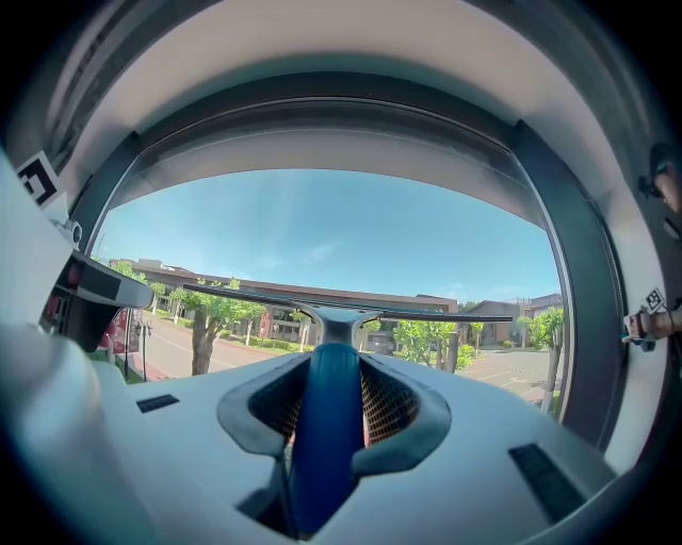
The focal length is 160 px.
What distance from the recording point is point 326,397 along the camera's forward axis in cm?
6.7

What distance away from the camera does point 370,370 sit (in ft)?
0.275

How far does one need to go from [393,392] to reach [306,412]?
0.139 feet

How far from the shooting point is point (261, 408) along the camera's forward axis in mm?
53

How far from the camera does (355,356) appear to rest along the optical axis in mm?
92

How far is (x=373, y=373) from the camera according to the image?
0.264 ft

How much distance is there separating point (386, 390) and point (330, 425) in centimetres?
3.1

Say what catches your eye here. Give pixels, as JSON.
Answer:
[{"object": "blue handle", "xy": [325, 426]}, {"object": "blade", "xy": [427, 315]}]

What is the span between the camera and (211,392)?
46 millimetres

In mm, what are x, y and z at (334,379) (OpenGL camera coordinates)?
(-3, -54, -75)

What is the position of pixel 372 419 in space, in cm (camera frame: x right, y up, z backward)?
(1.9, -8.6, -7.5)

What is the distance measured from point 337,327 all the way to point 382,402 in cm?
5.5

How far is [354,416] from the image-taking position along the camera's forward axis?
60 millimetres

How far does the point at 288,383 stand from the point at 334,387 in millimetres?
23

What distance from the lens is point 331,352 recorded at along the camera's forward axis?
0.294 feet
